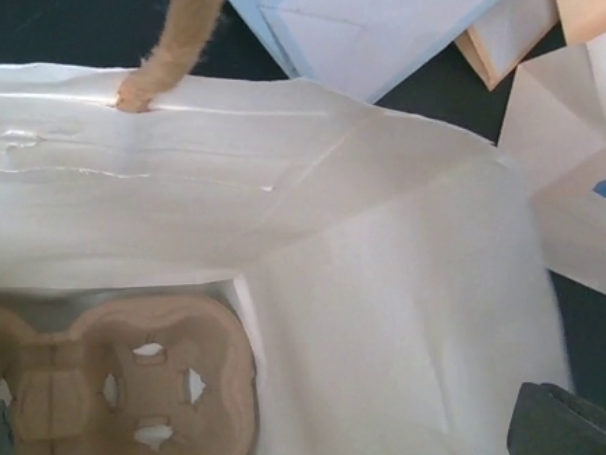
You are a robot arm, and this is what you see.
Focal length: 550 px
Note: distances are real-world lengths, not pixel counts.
- So how far is point (420, 77) from point (568, 60)?
- around 10.2 centimeters
- which one is more distant point (172, 384) or point (568, 60)
- point (568, 60)
- Next: point (420, 77) or point (95, 322), which is closer to the camera?
- point (95, 322)
- How far off is point (539, 83) from whoever took this picture?
- around 43.8 centimeters
- I'm checking: point (451, 27) further than 60 centimeters from the camera? Yes or no?
- no
- From the camera's point of view, is point (465, 81) more than 34 centimeters away? Yes or no?
- yes
- how far is point (172, 384) from point (95, 322) in real life
- around 5.8 centimeters
